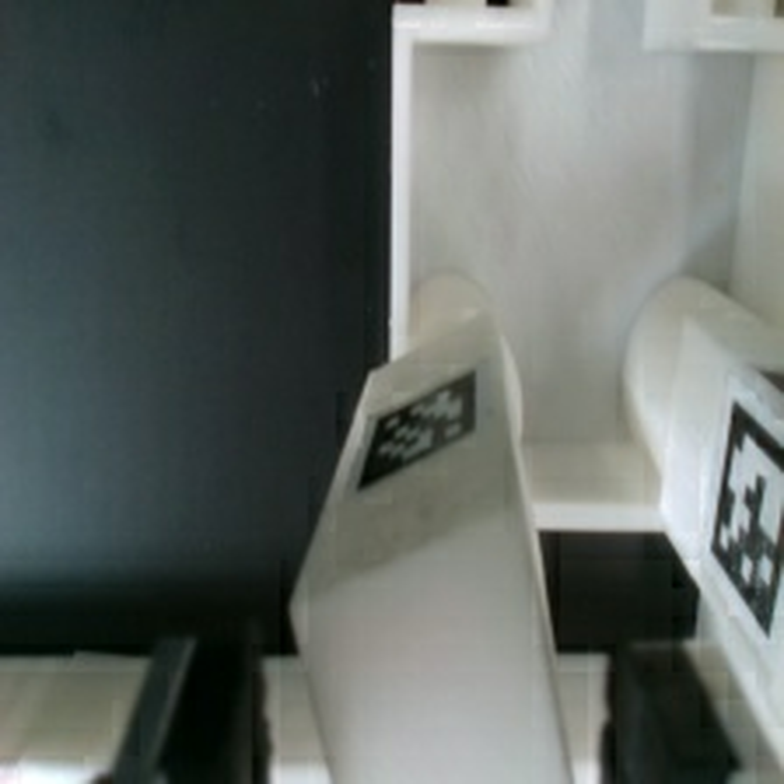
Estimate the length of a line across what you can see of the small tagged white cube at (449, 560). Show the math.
Actual size ≈ 3.1 cm
Edge pixels: (298, 583), (537, 548)
Size in pixels = √((537 - 298)² + (583 - 548)²) = 242 px
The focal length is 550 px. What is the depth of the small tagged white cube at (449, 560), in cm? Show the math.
Distance = focal length · actual size / size in pixels = 550 · 3.1 / 242 = 7.0 cm
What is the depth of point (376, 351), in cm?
16.4
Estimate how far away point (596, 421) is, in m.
0.169
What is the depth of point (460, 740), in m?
0.072
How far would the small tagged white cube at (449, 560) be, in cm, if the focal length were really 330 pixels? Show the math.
Distance = focal length · actual size / size in pixels = 330 · 3.1 / 242 = 4.2 cm
